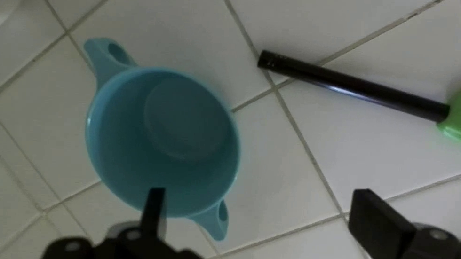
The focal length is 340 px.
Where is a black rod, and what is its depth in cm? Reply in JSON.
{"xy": [409, 104], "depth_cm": 20.7}
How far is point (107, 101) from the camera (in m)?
0.207
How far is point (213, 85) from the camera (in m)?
0.244
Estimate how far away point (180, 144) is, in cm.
26.6
